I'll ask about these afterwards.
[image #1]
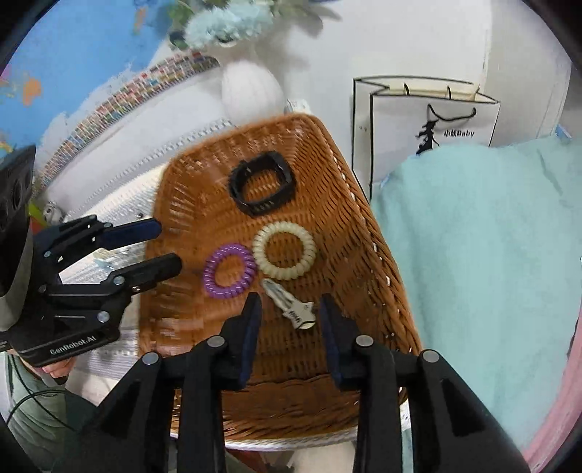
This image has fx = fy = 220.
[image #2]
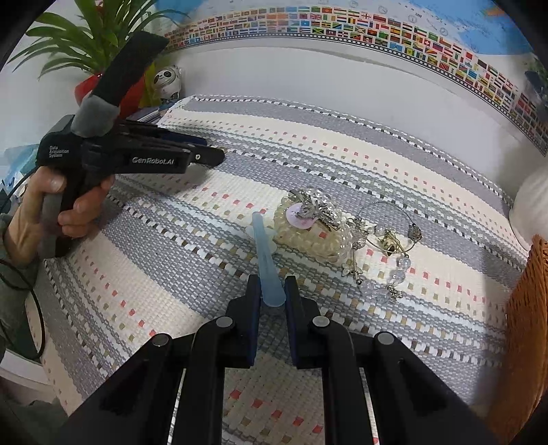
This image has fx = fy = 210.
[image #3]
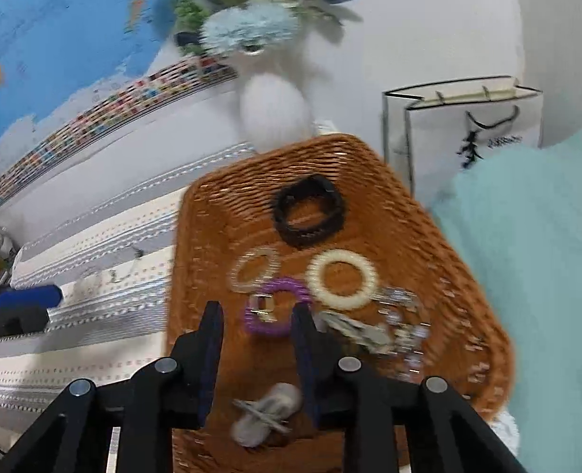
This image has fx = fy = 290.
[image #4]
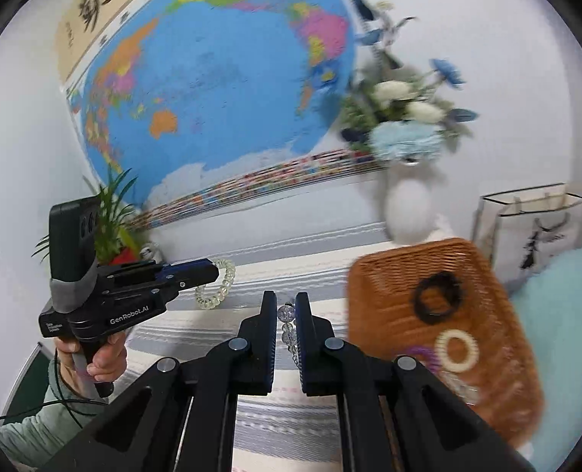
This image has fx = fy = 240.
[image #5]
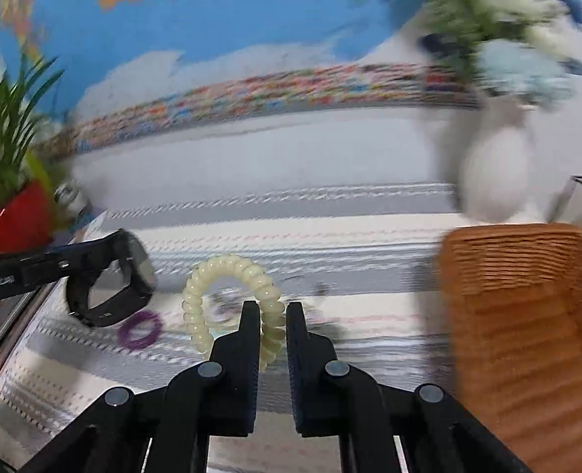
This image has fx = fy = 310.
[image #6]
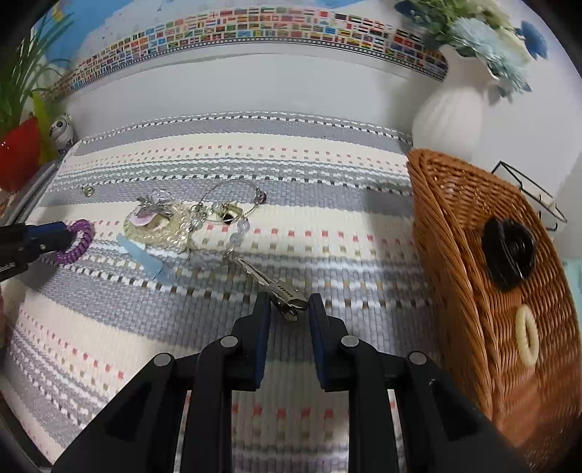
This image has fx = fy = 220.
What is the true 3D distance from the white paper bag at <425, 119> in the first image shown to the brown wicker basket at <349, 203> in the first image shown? 0.32 m
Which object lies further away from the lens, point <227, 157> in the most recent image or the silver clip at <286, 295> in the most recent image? point <227, 157> in the most recent image
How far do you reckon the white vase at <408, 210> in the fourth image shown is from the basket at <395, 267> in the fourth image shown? 0.10 m
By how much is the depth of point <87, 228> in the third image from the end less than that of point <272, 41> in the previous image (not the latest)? 0.19 m
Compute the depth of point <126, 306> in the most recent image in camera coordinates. 0.12 m
